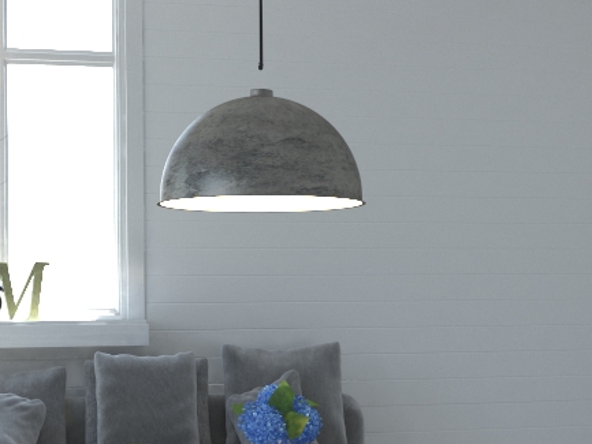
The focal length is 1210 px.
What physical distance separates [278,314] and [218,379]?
48cm

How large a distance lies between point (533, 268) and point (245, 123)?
13.3 feet

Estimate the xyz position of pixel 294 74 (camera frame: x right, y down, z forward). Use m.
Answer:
(-0.01, -0.82, 6.81)

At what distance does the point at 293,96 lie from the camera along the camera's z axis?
22.3ft

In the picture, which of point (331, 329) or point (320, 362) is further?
point (331, 329)

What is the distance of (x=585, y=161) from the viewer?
7110 millimetres

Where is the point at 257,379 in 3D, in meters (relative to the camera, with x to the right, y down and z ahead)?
(-0.19, 0.80, 6.15)

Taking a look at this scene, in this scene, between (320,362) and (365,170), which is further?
(365,170)

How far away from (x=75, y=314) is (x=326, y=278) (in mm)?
1382

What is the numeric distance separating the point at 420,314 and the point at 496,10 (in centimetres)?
182

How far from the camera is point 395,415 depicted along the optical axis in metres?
6.79

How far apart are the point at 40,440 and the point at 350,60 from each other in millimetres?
2698

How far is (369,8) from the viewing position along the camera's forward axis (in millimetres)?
6915

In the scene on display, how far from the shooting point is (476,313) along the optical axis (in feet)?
22.7

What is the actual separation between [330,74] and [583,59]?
1.53m

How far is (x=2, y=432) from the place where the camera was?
561cm

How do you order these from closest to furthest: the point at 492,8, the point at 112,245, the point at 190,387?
the point at 190,387 < the point at 112,245 < the point at 492,8

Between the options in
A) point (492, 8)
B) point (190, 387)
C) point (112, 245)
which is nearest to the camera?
point (190, 387)

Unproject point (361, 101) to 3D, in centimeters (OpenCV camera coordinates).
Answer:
(37, -67, 687)

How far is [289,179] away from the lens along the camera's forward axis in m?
3.23

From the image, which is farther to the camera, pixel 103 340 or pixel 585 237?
pixel 585 237

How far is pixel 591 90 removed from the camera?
7.15 metres

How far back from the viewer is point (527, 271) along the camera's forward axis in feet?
23.0
